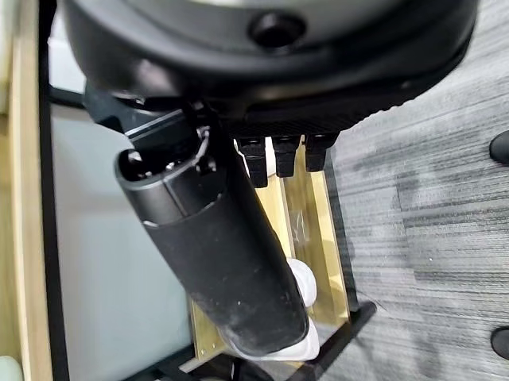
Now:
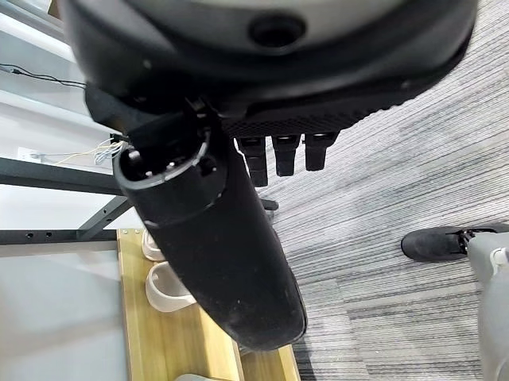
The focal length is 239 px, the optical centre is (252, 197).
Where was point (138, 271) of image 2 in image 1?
hidden
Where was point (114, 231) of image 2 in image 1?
hidden
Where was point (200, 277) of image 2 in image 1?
on the gripper
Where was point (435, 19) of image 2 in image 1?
on the gripper
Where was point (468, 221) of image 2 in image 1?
out of view
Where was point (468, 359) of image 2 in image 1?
out of view
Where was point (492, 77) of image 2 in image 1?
out of view
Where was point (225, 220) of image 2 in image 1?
on the gripper
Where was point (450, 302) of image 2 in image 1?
out of view
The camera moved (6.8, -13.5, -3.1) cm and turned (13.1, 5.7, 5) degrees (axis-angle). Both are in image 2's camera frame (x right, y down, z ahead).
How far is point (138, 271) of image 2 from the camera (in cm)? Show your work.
Match in image 1: hidden, so can't triangulate
Estimated depth ≈ 58.7 cm
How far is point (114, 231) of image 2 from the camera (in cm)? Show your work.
Match in image 1: hidden, so can't triangulate
Estimated depth ≈ 63.2 cm
